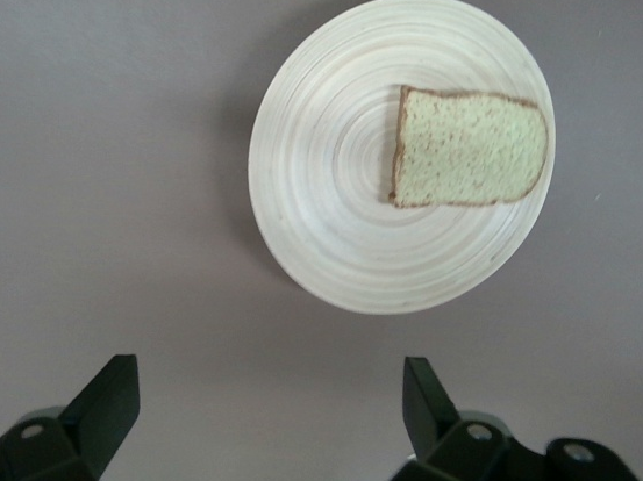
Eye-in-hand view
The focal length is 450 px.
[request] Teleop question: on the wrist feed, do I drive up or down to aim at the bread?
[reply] Up
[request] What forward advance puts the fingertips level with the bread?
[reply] 276 mm
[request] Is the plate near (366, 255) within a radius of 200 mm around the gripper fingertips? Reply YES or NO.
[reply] NO
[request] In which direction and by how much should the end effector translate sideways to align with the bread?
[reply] Right: 173 mm
